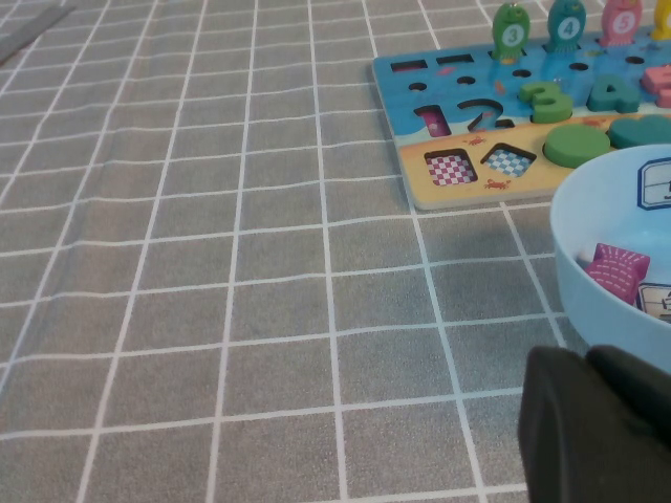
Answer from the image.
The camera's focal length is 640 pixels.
Find the depth of the point at 582,276. In centimetres, please. Round it.

About 23 cm from the camera.

distance camera the point at 345,205
In centimetres, please. Round it.

35 cm, roughly.

Looking at this photo, what's the depth of the point at 469,428, in centimetres? Round it.

Looks like 24 cm.

Using depth, how far is the point at 582,276 from the point at 614,101, in centimetres? Round it.

I get 20 cm.

How far off is the point at 279,89 from whoever took this picture, in centimetres? Round it.

About 46 cm.

I'd like to know which is nearer the camera: the point at 614,101 or the point at 513,303.

The point at 513,303, I think.

